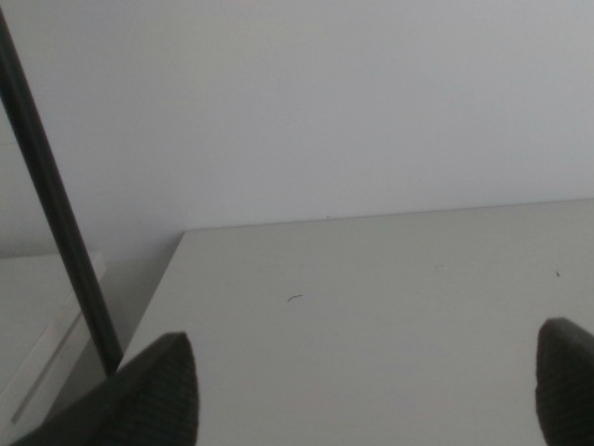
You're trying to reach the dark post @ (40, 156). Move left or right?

left

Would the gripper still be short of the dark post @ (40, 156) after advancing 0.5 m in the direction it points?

No.

